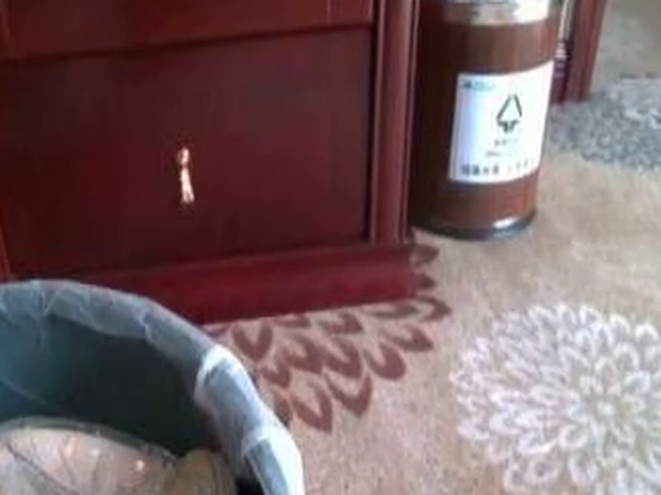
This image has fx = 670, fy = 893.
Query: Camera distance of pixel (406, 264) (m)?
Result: The camera is 0.910 m from pixel (406, 264).
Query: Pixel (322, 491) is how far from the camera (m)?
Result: The camera is 0.665 m from pixel (322, 491).
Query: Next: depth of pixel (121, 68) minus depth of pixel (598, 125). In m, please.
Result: Around -0.597 m, I think.
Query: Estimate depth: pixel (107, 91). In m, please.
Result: Estimated at 0.767 m.
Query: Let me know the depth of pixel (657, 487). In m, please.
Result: Estimated at 0.683 m.
